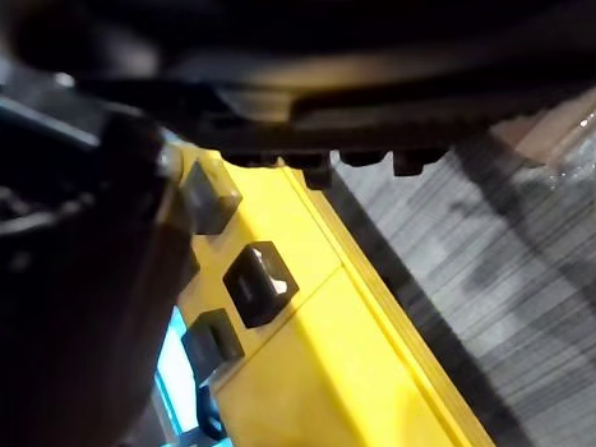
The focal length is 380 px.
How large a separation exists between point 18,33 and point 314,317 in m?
0.590

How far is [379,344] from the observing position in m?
0.528

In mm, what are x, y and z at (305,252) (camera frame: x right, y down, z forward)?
(13, 48, 625)

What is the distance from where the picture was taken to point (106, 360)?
0.198 feet

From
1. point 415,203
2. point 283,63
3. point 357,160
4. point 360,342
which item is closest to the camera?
point 283,63

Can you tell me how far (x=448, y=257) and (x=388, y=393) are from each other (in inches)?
11.79

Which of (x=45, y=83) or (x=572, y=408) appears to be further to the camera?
(x=572, y=408)

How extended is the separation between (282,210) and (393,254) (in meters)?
0.266

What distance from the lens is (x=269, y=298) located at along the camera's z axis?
658mm

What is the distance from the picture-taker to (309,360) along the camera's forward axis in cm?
62.1

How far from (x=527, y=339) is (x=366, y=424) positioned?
1.012ft

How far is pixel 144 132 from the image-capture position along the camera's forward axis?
0.197ft

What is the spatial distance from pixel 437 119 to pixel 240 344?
74.2 centimetres

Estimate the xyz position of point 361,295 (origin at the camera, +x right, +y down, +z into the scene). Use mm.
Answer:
(93, 106, 555)

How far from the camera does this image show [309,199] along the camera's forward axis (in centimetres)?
63.8

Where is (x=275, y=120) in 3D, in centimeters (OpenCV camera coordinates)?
(-0.4, -1.6, 6.2)

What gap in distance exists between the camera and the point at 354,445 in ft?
1.833

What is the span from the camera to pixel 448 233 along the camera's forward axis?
27.96 inches

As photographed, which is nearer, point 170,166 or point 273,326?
point 170,166

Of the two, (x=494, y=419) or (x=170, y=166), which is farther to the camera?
(x=494, y=419)

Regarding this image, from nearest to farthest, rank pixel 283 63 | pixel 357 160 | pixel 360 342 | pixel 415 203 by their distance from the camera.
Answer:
pixel 283 63 → pixel 357 160 → pixel 360 342 → pixel 415 203

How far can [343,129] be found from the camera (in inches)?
2.52

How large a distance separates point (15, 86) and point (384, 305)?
22.23 inches
